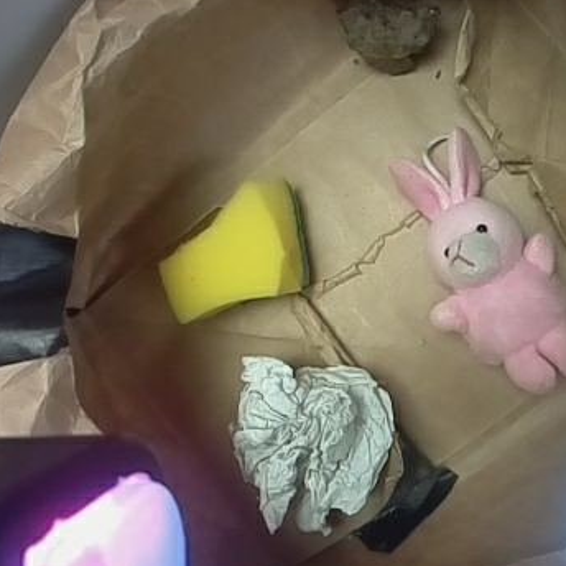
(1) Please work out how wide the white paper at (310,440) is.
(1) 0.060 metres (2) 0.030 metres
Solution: (1) 0.060 metres
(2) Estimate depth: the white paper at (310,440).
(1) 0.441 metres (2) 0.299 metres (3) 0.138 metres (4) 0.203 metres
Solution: (4) 0.203 metres
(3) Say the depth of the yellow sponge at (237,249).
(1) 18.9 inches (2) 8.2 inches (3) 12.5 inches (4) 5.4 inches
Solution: (2) 8.2 inches
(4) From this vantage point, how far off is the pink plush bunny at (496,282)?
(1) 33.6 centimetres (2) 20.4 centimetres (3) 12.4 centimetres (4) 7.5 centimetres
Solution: (2) 20.4 centimetres
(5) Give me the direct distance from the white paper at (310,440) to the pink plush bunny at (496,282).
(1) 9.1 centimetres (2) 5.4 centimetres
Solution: (1) 9.1 centimetres
